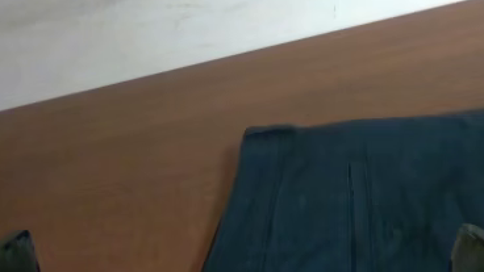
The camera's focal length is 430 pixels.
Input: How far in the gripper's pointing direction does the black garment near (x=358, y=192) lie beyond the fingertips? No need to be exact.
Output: 0.20 m
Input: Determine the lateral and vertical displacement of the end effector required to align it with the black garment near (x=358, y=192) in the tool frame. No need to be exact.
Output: right: 0.09 m and down: 0.14 m
